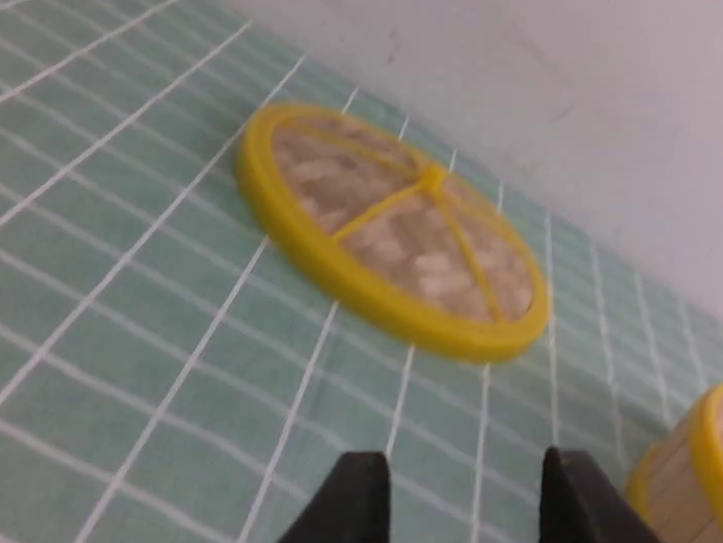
In three-dimensional space, how far apart are the spot at pixel (53, 90) and the spot at pixel (215, 71)? Roughly is fine.
Answer:
Straight line: 16 cm.
Estimate depth: the spot at pixel (490, 40). Roughly is fine.
Answer:
74 cm.
Check: the spot at pixel (122, 311) nearer than 30 cm to camera? (yes/no)
Answer:
no
What distance separates the spot at pixel (53, 90) from the camera? Roughly is fine.
Answer:
About 50 cm from the camera.
Which is more close to camera, the spot at pixel (113, 435) or the spot at pixel (215, 71)?
Answer:
I'd say the spot at pixel (113, 435).
